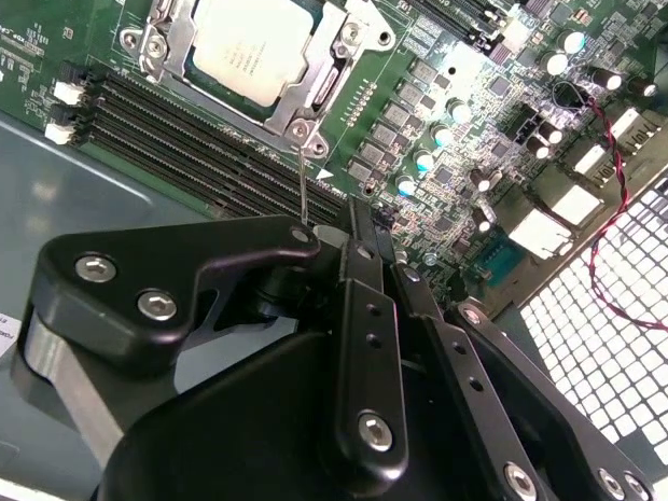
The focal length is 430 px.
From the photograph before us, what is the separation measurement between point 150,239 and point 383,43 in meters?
0.140

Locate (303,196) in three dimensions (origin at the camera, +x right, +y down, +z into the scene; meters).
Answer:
(-0.015, -0.027, 0.211)

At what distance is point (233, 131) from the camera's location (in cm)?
20.1

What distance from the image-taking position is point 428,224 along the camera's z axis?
22.1cm

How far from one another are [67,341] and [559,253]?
0.628 ft

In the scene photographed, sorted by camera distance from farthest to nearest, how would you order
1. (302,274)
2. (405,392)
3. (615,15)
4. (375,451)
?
1. (615,15)
2. (302,274)
3. (405,392)
4. (375,451)

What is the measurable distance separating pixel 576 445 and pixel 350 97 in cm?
15.6

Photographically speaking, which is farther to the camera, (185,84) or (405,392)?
(185,84)

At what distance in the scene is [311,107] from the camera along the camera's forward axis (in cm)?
18.9

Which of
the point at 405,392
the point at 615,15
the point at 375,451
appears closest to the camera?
the point at 375,451

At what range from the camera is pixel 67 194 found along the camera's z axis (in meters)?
0.197

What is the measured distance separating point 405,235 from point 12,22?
0.204 metres

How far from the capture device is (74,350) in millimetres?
67

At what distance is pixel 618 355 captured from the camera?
14.6 centimetres

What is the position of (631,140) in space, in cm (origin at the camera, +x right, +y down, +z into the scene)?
(12.5, -4.6, 17.8)

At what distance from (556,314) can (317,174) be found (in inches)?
4.91

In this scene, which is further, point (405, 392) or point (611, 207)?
point (611, 207)

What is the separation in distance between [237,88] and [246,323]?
119 millimetres

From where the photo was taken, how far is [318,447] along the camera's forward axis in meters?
0.064

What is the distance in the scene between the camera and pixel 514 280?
8.33 inches

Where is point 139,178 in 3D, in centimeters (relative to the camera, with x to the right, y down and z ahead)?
(-9.9, -3.7, 21.5)

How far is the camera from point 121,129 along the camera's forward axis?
0.201m

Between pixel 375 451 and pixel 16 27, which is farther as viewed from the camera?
pixel 16 27
